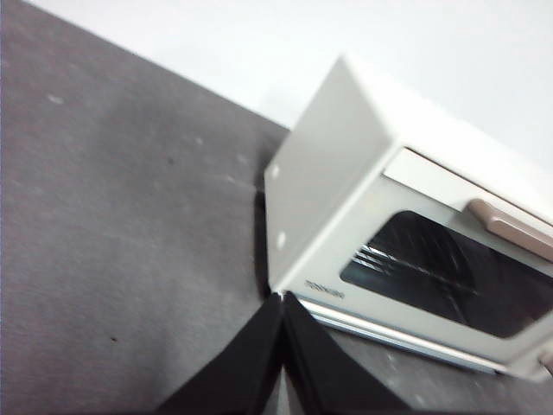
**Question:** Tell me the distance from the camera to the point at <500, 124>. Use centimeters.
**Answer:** 76.9 cm

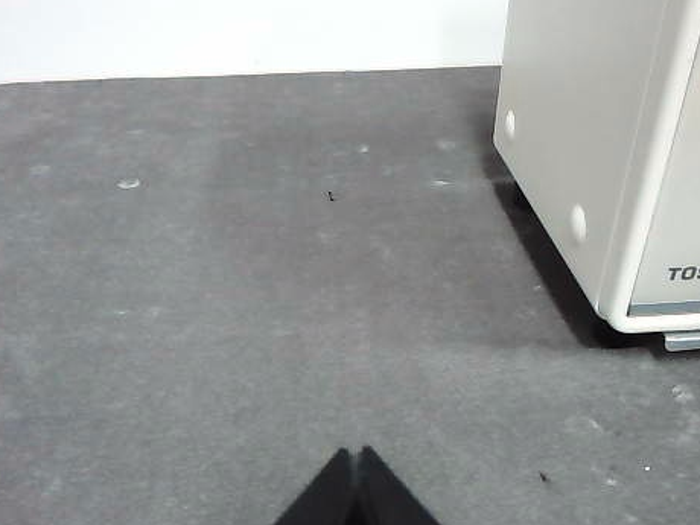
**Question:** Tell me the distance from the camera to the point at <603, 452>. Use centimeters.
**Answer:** 27.3 cm

